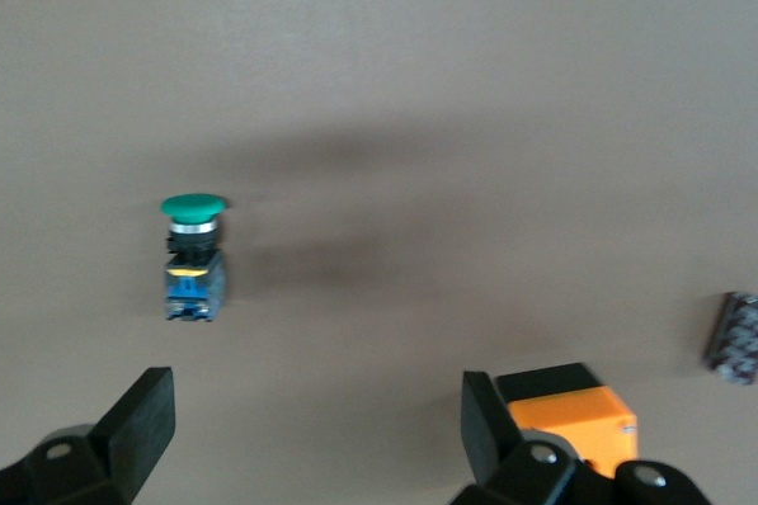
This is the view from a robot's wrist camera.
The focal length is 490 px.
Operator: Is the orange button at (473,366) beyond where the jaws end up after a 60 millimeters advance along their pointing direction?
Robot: I can't tell, because I don't see any orange button.
Operator: How far must the jaws travel forward to reach the level of the button? In millimetres, please.
Robot: 147 millimeters ahead.
